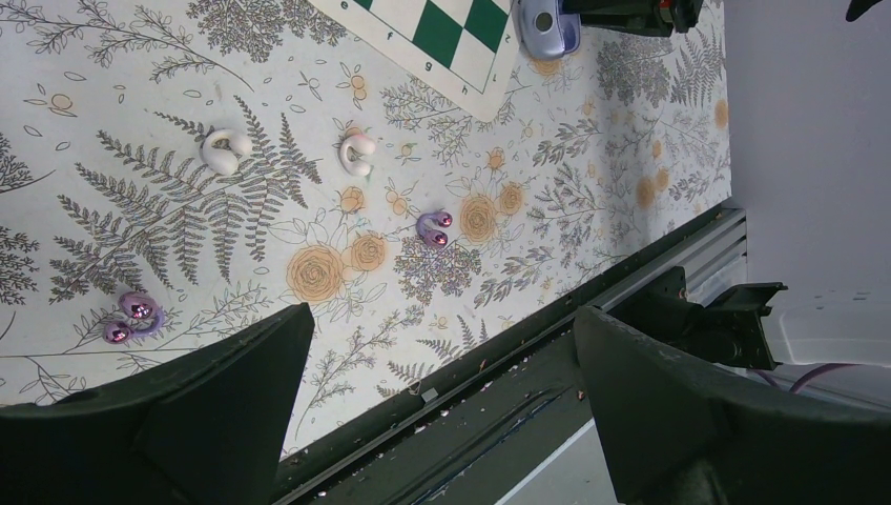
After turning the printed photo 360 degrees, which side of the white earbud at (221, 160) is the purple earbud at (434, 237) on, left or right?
Right
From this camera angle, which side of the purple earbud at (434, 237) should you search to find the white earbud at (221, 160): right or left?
Left
